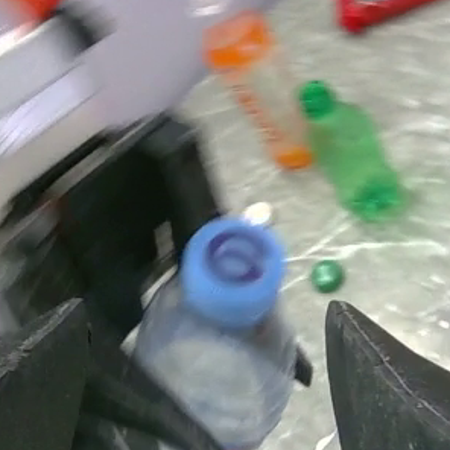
**If the camera focused exactly on the green bottle at (344, 142), would the blue cap at (233, 268) be blurred because it lies behind the focus or in front of the focus?
[1] in front of the focus
[2] behind the focus**
[1] in front of the focus

**An arm moving in from the image's left side grabs the first object it reaches horizontally. Which is it, the green cap at (316, 99) or the blue cap at (233, 268)?
[1] the blue cap
[2] the green cap**
[1] the blue cap

**If you stood opposite the camera facing the lens, which side is the green cap at (316, 99) on, left or right?
[1] right
[2] left**
[2] left

**In 'the green bottle at (344, 142) is ___ the camera than the blue cap at (233, 268)', which phrase, farther from or closer to, would make the sentence wrong?
[1] farther from
[2] closer to**
[2] closer to

**Should a rope on the green bottle at (344, 142) be pulled rightwards to centre it in the frame?
[1] yes
[2] no**
[2] no

**Explaining to a person looking back at the camera: is the blue cap at (233, 268) on their right or left relative to the green bottle at (344, 142)?
[1] right
[2] left**
[1] right

